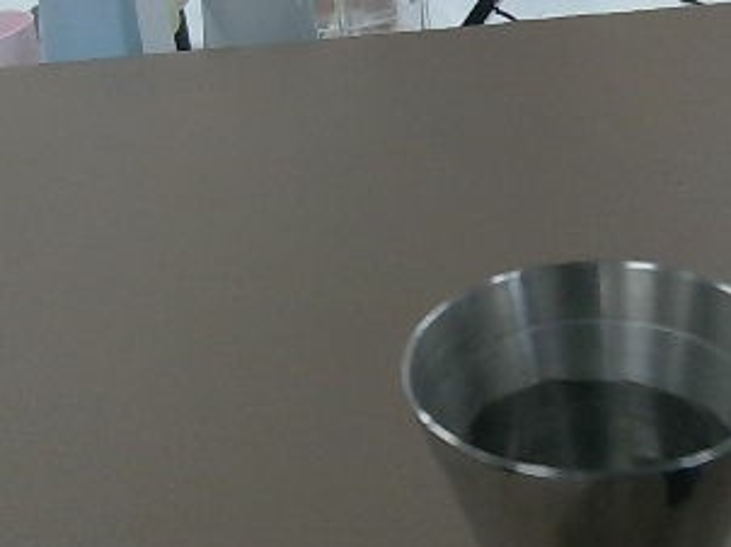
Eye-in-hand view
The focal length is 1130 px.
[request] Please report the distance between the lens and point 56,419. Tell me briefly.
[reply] 35cm from the camera.
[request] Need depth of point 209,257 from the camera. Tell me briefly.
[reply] Depth: 43cm.
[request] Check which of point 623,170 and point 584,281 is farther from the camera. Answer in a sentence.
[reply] It's point 623,170.
